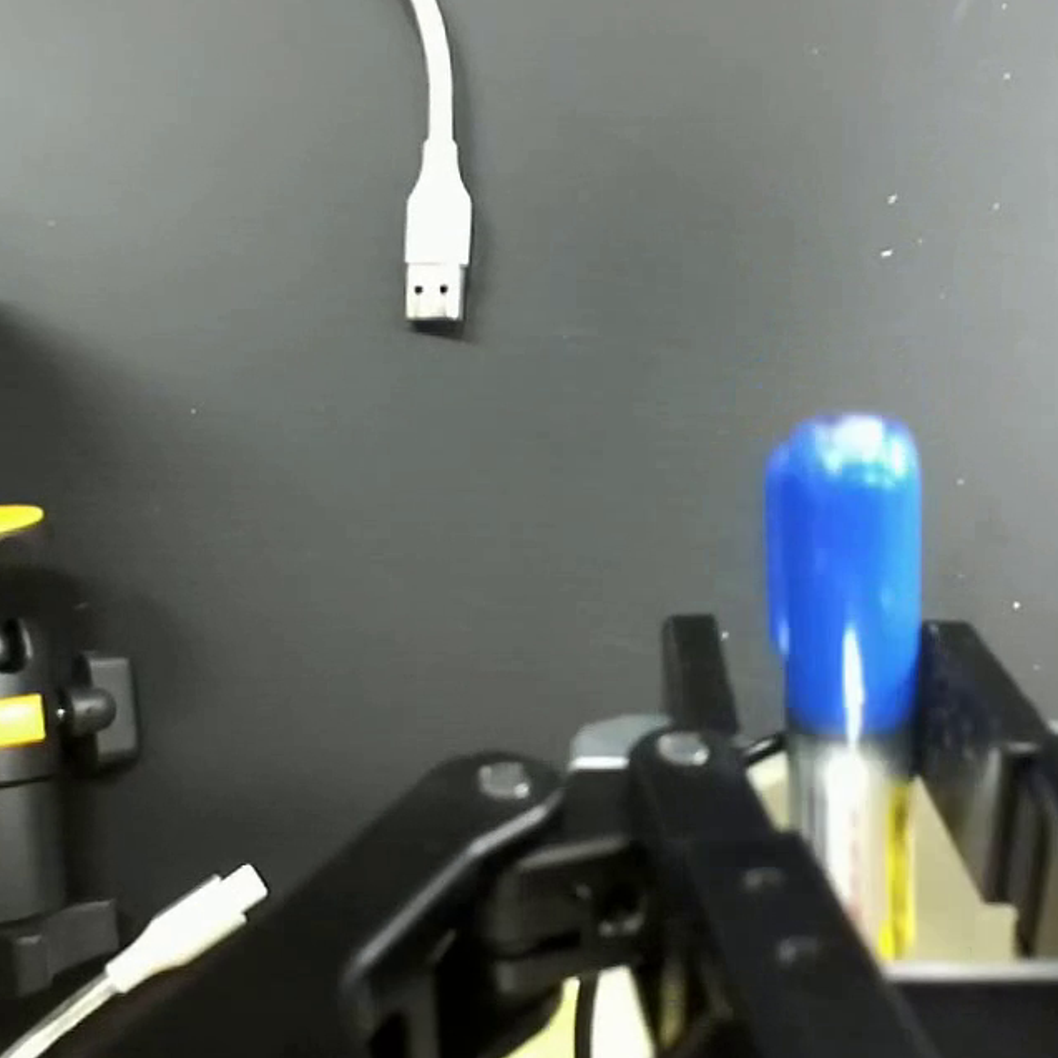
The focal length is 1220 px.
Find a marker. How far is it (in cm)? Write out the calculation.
Position in the image: (842, 472)
Edge pixels: (784, 686), (914, 686)
Size in pixels = 914 - 784 = 130 px
True size ~ 1.7 cm
Distance = focal length * true size / size in pixels = 1220 * 1.7 / 130 = 16.0 cm
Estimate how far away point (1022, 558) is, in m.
0.27
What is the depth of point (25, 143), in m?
0.28
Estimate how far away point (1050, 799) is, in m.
0.12
